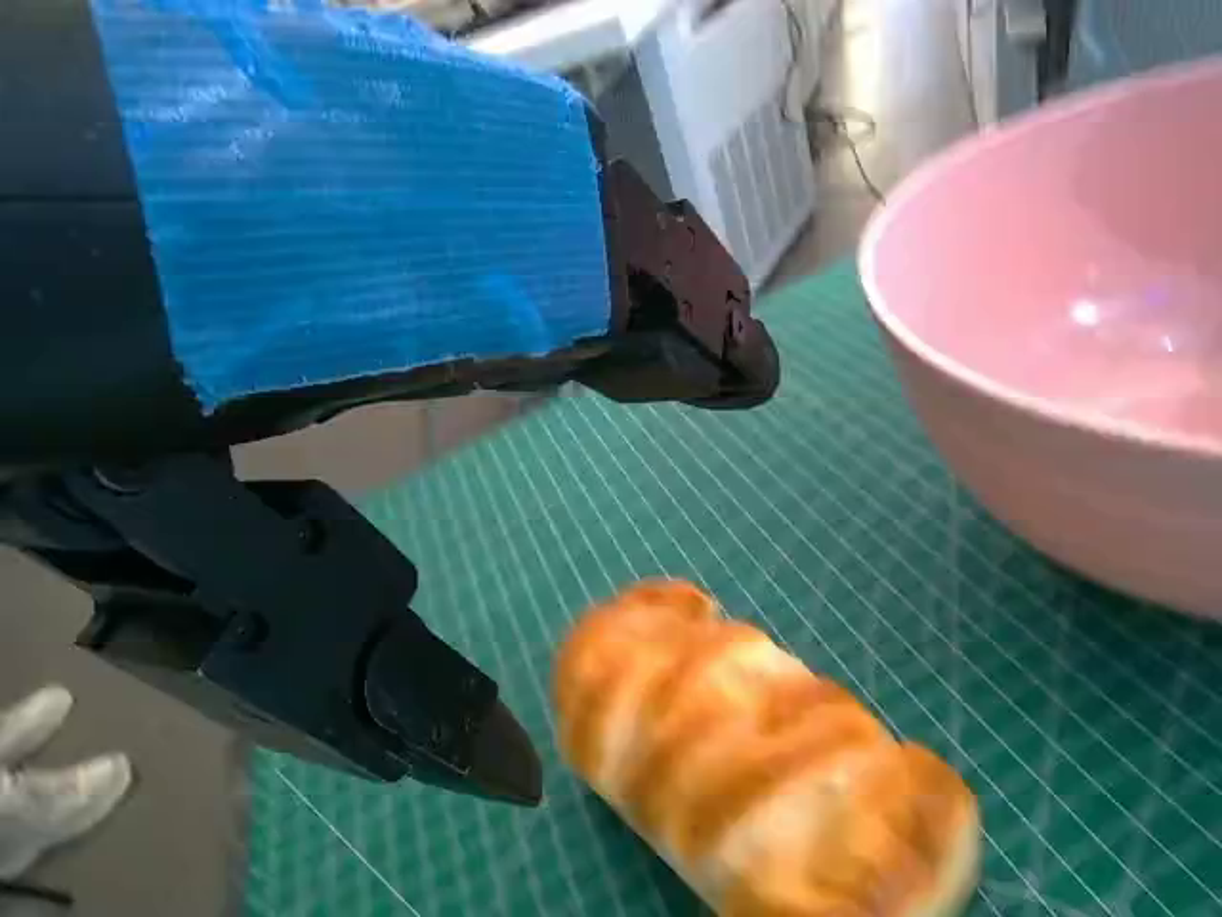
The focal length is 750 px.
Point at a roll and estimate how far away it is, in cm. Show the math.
Pixel: (764, 767)
Endpoints: (684, 882), (829, 678)
Apparent size = √((829 − 684)² + (882 − 678)²) = 250 px
Real size ≈ 5.8 cm
Depth = focal length × real size ÷ apparent size = 750 × 5.8 ÷ 250 = 17.4 cm
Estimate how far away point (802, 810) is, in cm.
15.6
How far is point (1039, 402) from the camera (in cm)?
14.3
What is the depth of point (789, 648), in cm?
23.1
